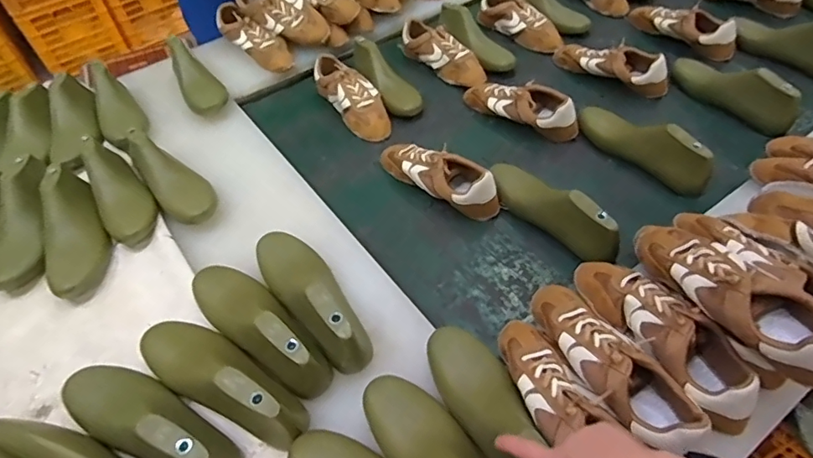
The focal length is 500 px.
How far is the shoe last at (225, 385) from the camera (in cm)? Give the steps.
Edge pixels: (142, 335), (308, 427)
Actual span across the line of sight ≈ 23.1 cm
Apparent span = √((308 − 142)² + (427 − 335)²) = 190 px
Depth = focal length × actual span / apparent span = 500 × 23.1 / 190 = 60.8 cm
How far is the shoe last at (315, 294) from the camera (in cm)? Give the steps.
Edge pixels: (264, 235), (369, 363)
Actual span across the line of sight ≈ 22.6 cm
Apparent span = √((369 − 264)² + (363 − 235)²) = 166 px
Depth = focal length × actual span / apparent span = 500 × 22.6 / 166 = 68.1 cm
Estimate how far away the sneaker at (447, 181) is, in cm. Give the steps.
Edge pixels: (383, 150), (499, 212)
Actual span across the line of sight ≈ 23.4 cm
Apparent span = √((499 − 383)² + (212 − 150)²) = 132 px
Depth = focal length × actual span / apparent span = 500 × 23.4 / 132 = 88.6 cm
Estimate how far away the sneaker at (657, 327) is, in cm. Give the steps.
Edge pixels: (584, 263), (751, 414)
Actual span across the line of sight ≈ 28.0 cm
Apparent span = √((751 − 584)² + (414 − 263)²) = 225 px
Depth = focal length × actual span / apparent span = 500 × 28.0 / 225 = 62.2 cm
